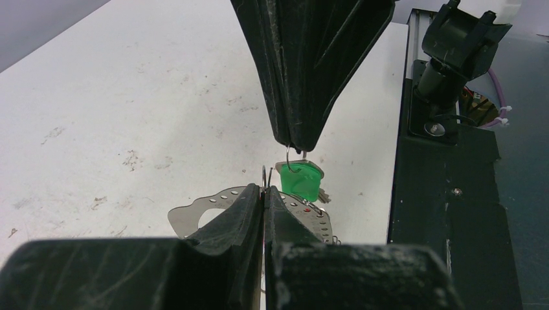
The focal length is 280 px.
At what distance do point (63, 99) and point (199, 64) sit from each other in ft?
0.777

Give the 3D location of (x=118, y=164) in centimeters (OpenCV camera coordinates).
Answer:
(-21.4, 0.8, 38.7)

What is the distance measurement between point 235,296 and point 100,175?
1.258 ft

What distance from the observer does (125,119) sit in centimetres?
44.0

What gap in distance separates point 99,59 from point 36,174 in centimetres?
26.7

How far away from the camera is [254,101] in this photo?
466mm

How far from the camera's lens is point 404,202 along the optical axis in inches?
13.93

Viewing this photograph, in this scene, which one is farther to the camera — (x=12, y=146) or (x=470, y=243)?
(x=12, y=146)

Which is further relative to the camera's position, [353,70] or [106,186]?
[106,186]

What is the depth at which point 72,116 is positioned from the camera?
0.443 meters

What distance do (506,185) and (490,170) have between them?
0.026 metres

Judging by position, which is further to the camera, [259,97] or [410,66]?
[410,66]

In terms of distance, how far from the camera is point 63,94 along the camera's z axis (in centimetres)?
47.4

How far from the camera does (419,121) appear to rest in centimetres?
43.1

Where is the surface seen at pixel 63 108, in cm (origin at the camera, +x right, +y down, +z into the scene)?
(-34.5, -8.3, 45.5)

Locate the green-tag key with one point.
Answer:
[302,181]

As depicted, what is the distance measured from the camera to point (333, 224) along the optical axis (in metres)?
0.336

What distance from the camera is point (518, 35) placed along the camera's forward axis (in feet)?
1.959

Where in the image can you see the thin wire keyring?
[265, 173]
